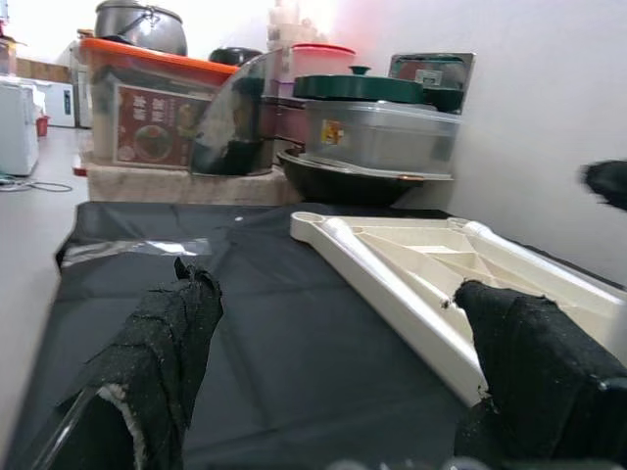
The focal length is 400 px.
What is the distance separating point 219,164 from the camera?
103.6 centimetres

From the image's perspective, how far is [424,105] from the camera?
35.26 inches

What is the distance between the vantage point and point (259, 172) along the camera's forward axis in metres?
1.140

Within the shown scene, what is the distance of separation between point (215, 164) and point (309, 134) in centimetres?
25.7

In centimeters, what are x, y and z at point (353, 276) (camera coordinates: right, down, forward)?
(4.3, 5.0, 48.2)

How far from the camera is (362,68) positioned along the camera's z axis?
0.930 m

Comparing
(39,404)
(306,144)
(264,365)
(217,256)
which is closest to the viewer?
(39,404)

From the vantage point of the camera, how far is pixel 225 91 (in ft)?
3.288

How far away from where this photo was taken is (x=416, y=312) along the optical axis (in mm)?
374

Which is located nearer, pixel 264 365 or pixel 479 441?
pixel 479 441

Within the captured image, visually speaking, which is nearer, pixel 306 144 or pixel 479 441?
pixel 479 441

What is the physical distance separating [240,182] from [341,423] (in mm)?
864

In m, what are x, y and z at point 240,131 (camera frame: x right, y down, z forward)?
(-0.207, -0.278, 1.064)

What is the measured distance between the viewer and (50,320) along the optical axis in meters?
0.346

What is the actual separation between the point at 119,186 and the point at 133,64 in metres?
0.282

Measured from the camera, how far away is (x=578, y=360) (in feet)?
0.215

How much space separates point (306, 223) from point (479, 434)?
0.515 metres

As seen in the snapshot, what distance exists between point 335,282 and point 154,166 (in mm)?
686

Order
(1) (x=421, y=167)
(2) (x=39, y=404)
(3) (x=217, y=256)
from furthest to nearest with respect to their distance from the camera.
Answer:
(1) (x=421, y=167), (3) (x=217, y=256), (2) (x=39, y=404)

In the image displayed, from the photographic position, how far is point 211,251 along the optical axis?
53.1 centimetres

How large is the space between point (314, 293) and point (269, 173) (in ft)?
2.461

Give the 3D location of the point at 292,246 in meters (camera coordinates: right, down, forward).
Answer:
(-0.038, 0.017, 0.599)

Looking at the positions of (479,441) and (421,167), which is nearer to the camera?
(479,441)
